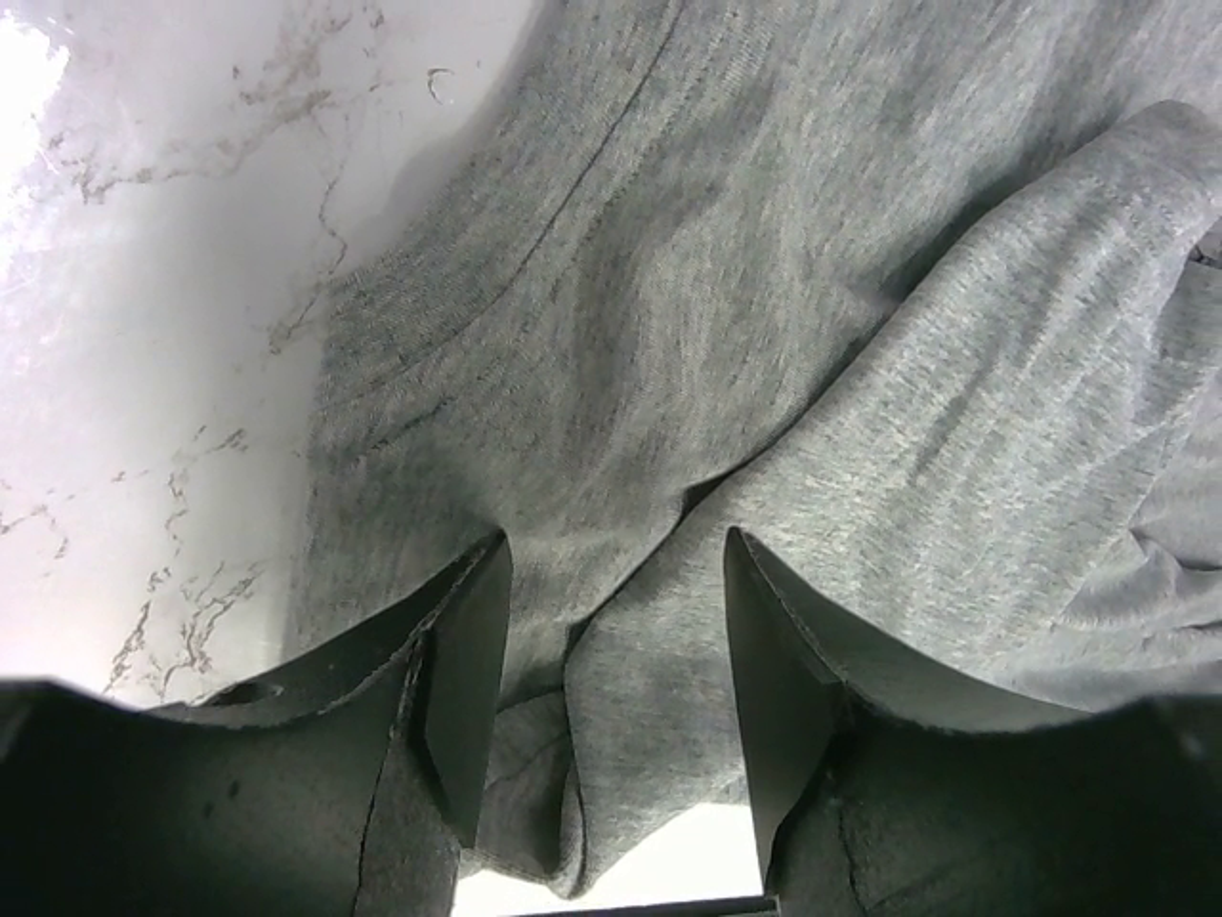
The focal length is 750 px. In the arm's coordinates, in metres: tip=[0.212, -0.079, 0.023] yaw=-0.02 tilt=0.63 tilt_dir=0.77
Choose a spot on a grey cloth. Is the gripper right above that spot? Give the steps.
Grey cloth: pixel (728, 209)
Going straight down, the gripper lands at: (586, 525)
Error right in the picture ≈ 0.031 m
Error up in the picture ≈ 0.063 m
Picture right, in the arm's axes = (cos(yaw), sin(yaw)) = (cos(-0.02), sin(-0.02)) = (1.000, -0.020)
Picture up, in the arm's axes = (-sin(yaw), cos(yaw)) = (0.020, 1.000)
Move = error right · picture right + error up · picture up = 0.031 · (1.000, -0.020) + 0.063 · (0.020, 1.000) = (0.032, 0.062) m
New position = tip + move = (0.212, -0.079) + (0.032, 0.062) = (0.244, -0.017) m
Length of the move = √(0.032² + 0.062²) = 0.070 m
Lined up (within 0.02 m)? 0.070 ≥ 0.02, so no
